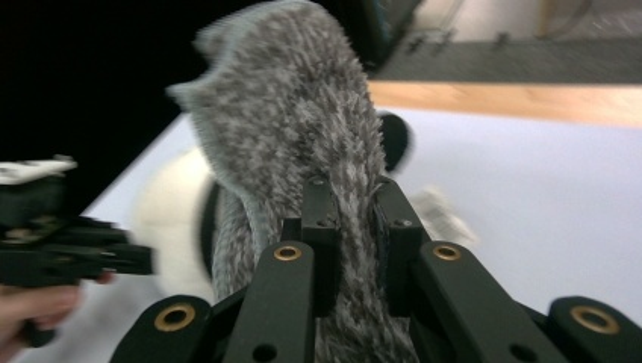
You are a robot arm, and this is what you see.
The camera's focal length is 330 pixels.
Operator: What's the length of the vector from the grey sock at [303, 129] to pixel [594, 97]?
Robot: 34.4 cm
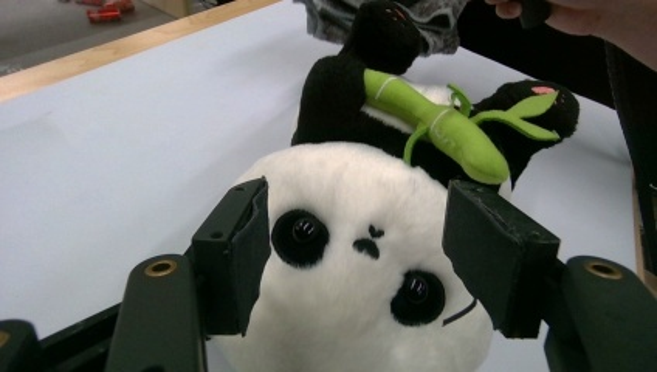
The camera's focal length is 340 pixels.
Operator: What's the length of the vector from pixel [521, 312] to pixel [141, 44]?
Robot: 46.8 cm
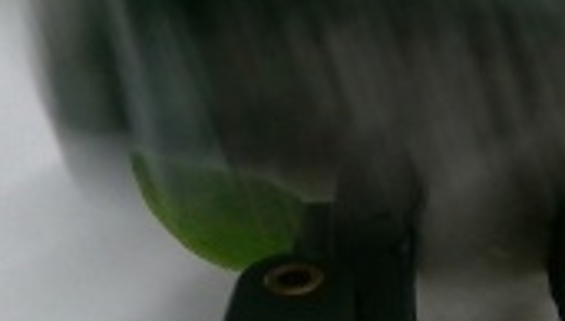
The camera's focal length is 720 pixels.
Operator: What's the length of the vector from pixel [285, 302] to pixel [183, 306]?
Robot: 9.2 cm
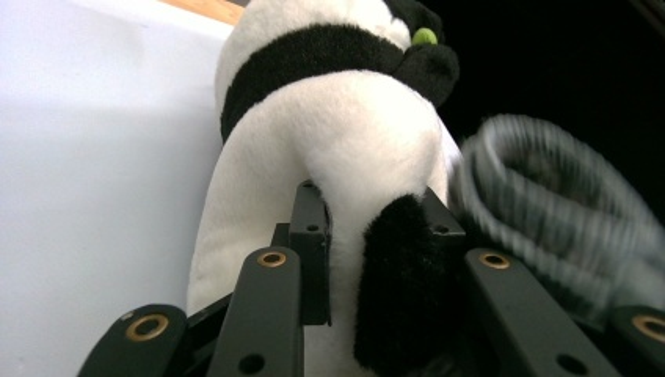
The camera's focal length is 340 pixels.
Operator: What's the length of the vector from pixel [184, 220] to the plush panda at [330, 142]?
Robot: 13.9 cm
